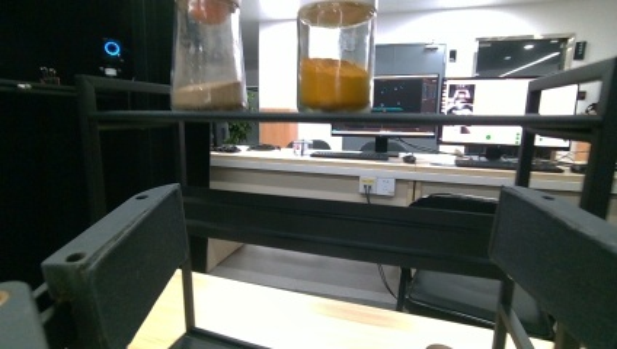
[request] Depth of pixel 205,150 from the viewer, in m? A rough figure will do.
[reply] 1.50 metres
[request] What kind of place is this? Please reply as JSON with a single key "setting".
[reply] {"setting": "an indoor office or lab workspace"}
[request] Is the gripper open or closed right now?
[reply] The gripper is open.
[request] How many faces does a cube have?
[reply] A cube has six faces.
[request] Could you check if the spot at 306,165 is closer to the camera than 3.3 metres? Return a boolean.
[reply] True
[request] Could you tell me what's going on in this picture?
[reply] A robot gripper's dark jaws face a black metal rack holding two glass containers, one with orange powder and one with brownish contents, with computer monitors on a desk behind.
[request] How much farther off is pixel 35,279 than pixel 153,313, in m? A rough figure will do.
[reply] 0.72 metres
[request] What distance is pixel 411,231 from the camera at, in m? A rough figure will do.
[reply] 0.30 metres
